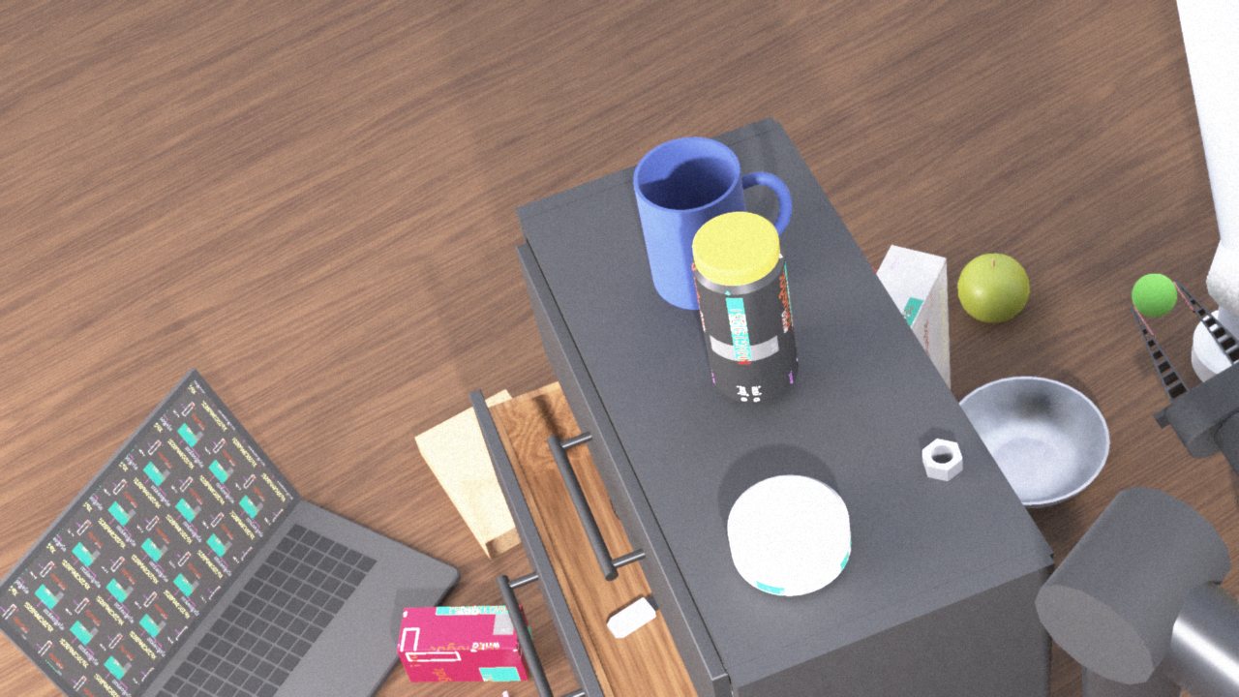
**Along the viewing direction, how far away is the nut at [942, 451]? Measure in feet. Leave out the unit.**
4.6

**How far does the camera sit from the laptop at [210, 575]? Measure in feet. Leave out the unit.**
6.5

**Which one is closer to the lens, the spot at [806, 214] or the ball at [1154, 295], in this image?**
spot at [806, 214]

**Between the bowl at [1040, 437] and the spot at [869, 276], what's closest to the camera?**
spot at [869, 276]

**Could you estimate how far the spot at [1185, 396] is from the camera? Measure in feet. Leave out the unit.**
5.9

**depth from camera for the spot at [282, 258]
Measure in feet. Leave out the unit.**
7.7

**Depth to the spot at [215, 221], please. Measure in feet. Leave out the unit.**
7.9

